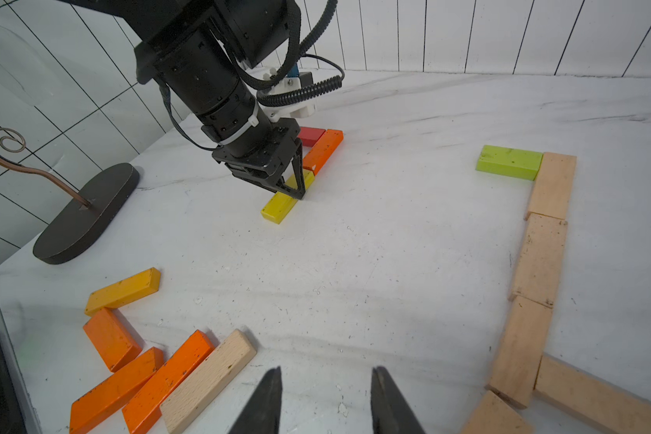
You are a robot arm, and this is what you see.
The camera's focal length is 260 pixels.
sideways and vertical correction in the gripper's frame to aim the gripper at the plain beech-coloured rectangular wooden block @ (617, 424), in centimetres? 17.9 centimetres to the right / 8.3 centimetres down
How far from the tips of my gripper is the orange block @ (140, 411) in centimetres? 24.5 centimetres
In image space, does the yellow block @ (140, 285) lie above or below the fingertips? above
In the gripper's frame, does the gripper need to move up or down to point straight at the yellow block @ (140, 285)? down
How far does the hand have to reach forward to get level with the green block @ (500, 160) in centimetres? 24.5 centimetres
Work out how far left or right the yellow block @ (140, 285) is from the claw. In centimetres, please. 23.5 centimetres to the left
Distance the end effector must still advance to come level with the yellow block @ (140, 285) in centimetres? 20.3 centimetres
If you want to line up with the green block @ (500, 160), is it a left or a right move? right
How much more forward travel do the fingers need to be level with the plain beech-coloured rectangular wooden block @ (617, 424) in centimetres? 3.4 centimetres
